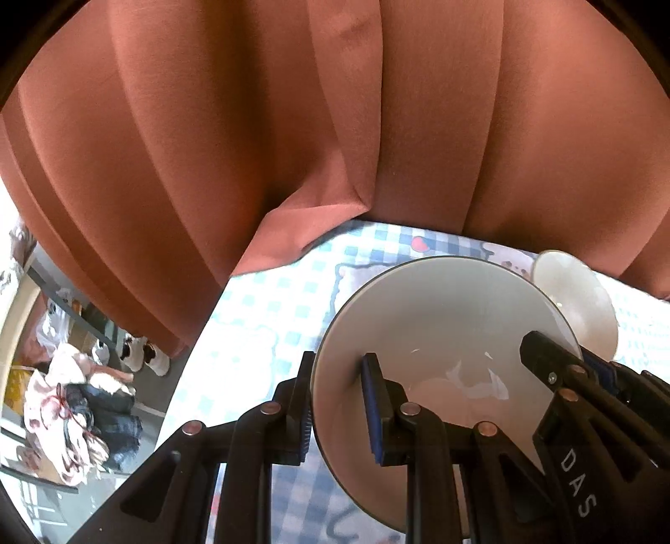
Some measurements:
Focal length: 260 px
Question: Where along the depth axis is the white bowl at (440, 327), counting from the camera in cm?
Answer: roughly 12.8 cm

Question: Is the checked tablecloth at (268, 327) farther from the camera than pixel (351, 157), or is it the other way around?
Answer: the checked tablecloth at (268, 327)

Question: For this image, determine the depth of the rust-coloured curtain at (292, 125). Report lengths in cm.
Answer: roughly 25.3 cm

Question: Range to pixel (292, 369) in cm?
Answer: roughly 21.2 cm

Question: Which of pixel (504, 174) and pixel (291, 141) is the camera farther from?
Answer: pixel (291, 141)

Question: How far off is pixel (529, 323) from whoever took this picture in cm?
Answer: roughly 10.4 cm

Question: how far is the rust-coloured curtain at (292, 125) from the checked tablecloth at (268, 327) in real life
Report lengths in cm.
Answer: roughly 23.0 cm

